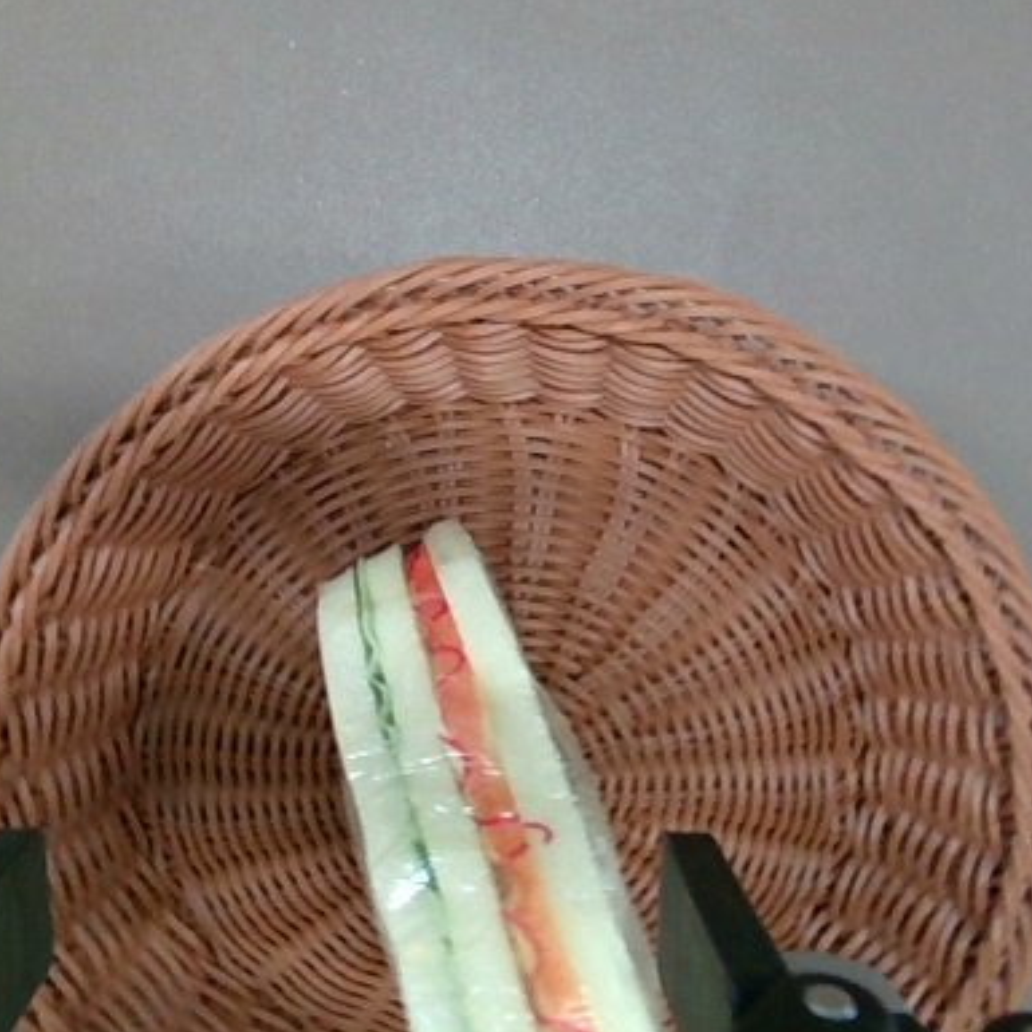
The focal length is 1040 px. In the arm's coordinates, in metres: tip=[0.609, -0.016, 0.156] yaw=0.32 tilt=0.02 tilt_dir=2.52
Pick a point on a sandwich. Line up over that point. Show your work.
Sandwich: pixel (470, 877)
Going straight down, the gripper lands at: (393, 666)
Gap right in the image ~ 0.018 m
Gap up in the image ~ -0.038 m
Image right, in the arm's axes = (cos(yaw), sin(yaw)) = (cos(0.32), sin(0.32)) = (0.949, 0.315)
Image up, in the arm's axes = (-sin(yaw), cos(yaw)) = (-0.315, 0.949)
Move = gap right * image right + gap up * image up = 0.018 * (0.949, 0.315) + (-0.038) * (-0.315, 0.949) = (0.029, -0.030) m
Goal = tip + move = (0.609, -0.016) + (0.029, -0.030) = (0.638, -0.046) m
Distance to move = sqrt(0.029**2 + (-0.030)**2) = 0.042 m
Lined up to begin with (within 0.02 m)? 0.042 >= 0.02, so no
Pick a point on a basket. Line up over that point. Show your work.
Basket: pixel (781, 556)
Going straight down, the gripper lands at: (393, 666)
Gap right in the image ~ 0.111 m
Gap up in the image ~ 0.018 m
Image right, in the arm's axes = (cos(yaw), sin(yaw)) = (cos(0.32), sin(0.32)) = (0.949, 0.315)
Image up, in the arm's axes = (-sin(yaw), cos(yaw)) = (-0.315, 0.949)
Move = gap right * image right + gap up * image up = 0.111 * (0.949, 0.315) + 0.018 * (-0.315, 0.949) = (0.100, 0.052) m
Goal = tip + move = (0.609, -0.016) + (0.100, 0.052) = (0.709, 0.036) m
Distance to move = sqrt(0.100**2 + 0.052**2) = 0.113 m
Lined up to begin with (within 0.02 m)? 0.113 >= 0.02, so no
